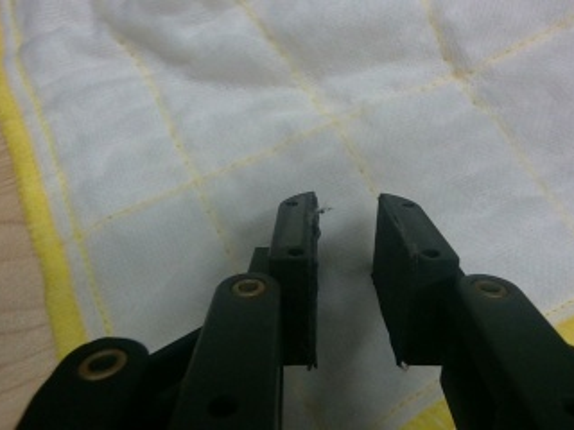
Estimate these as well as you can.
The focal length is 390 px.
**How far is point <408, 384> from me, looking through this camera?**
Maybe 99mm.

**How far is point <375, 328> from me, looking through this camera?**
Maybe 105mm.

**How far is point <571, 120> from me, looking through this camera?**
Maybe 131mm.

